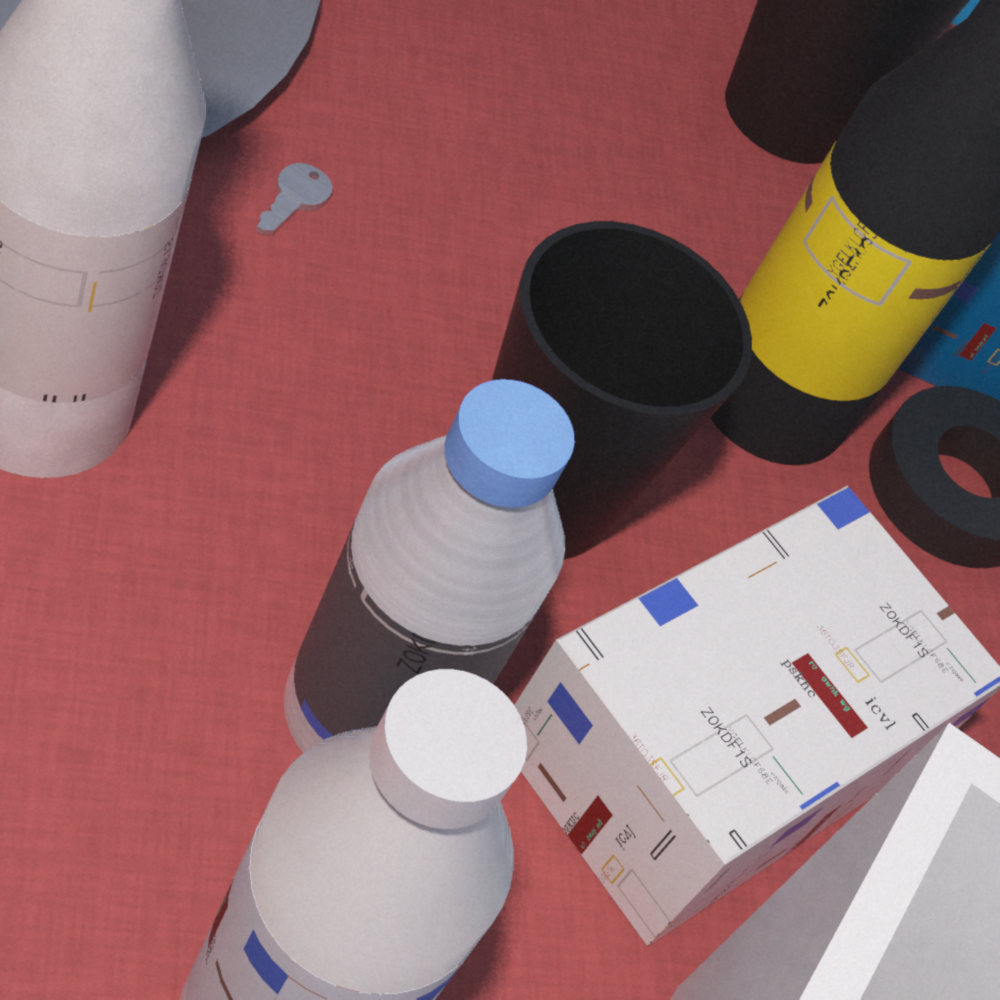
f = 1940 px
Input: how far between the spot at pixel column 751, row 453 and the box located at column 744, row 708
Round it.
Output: I'd say 16 centimetres.
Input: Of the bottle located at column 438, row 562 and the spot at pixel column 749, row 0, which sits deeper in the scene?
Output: The spot at pixel column 749, row 0 lies farther out.
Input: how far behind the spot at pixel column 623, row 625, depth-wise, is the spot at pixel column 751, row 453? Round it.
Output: Around 14 centimetres, I think.
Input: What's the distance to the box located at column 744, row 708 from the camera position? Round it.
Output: Roughly 56 centimetres from the viewpoint.
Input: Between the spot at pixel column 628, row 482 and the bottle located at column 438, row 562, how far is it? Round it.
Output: It comes to 13 centimetres.
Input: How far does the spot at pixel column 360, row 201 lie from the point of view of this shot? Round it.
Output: I'd say 71 centimetres.
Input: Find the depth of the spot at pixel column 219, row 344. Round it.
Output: Approximately 66 centimetres.
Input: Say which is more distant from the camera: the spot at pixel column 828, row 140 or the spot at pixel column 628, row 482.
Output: Farther: the spot at pixel column 828, row 140
